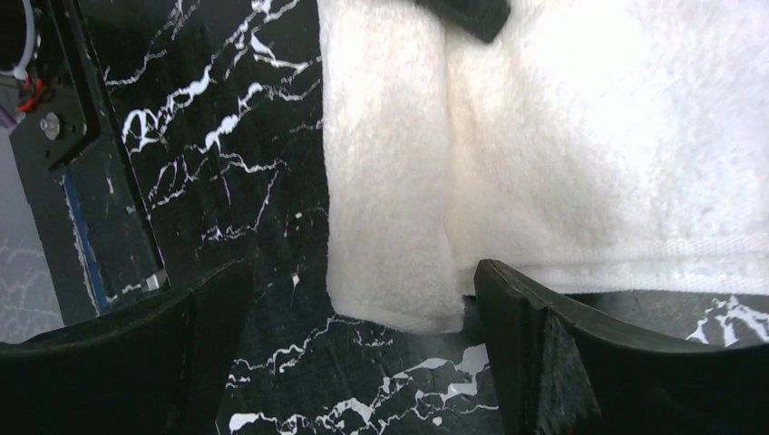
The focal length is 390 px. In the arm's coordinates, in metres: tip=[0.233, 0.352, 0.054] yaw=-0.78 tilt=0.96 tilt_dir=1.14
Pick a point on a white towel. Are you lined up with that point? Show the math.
White towel: at (553, 151)
Going straight down, the gripper lands at: (363, 266)
Error right in the image ≈ 0.067 m
Error up in the image ≈ 0.042 m
Image right, in the arm's axes = (cos(yaw), sin(yaw)) = (cos(-0.78), sin(-0.78)) = (0.711, -0.703)
Image up, in the arm's axes = (-sin(yaw), cos(yaw)) = (0.703, 0.711)
Move = error right × image right + error up × image up = 0.067 × (0.711, -0.703) + 0.042 × (0.703, 0.711) = (0.077, -0.017) m
New position = tip + move = (0.233, 0.352) + (0.077, -0.017) = (0.310, 0.335) m
Length of the move = √(0.077² + (-0.017)²) = 0.079 m
Lined up (within 0.02 m)? 0.079 ≥ 0.02, so no
